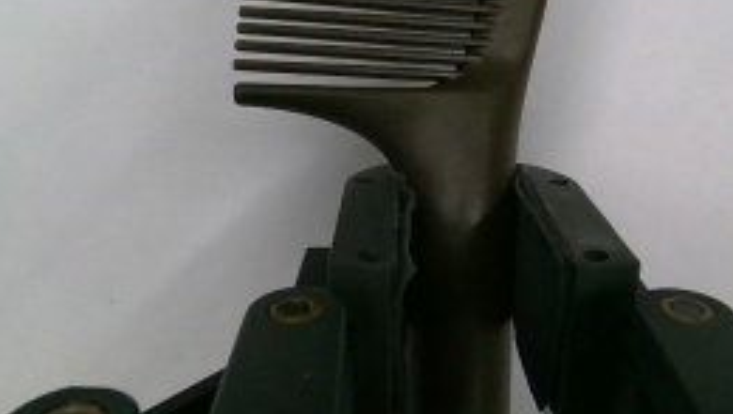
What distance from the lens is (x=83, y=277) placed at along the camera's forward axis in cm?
13.8

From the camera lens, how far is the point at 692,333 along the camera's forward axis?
0.063 m

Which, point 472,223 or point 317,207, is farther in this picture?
point 317,207

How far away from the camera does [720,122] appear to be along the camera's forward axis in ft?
0.417

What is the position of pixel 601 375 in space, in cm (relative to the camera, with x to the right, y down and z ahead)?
(2.9, 2.1, 7.4)

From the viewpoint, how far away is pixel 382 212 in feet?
0.278

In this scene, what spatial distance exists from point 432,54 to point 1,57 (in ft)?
0.339

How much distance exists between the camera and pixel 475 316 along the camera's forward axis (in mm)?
89

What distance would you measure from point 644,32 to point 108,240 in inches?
4.92

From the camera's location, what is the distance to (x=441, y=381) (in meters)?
0.088

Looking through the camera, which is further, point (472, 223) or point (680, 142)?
point (680, 142)

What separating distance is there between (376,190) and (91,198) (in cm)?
7.7

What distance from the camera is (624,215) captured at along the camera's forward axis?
0.129 metres

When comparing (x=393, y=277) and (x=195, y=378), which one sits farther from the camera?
(x=195, y=378)

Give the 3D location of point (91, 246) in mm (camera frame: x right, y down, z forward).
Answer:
(-59, 9, 138)

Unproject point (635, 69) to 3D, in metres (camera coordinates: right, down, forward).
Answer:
(0.059, -0.030, 0.129)

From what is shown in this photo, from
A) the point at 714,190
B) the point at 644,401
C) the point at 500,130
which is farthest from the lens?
the point at 714,190

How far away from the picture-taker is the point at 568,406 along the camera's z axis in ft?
0.249

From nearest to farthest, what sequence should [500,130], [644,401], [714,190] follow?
[644,401]
[500,130]
[714,190]

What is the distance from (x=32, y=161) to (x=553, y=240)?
4.55 inches

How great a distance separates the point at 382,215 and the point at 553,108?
2.51 inches

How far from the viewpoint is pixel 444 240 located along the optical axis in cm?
9.0
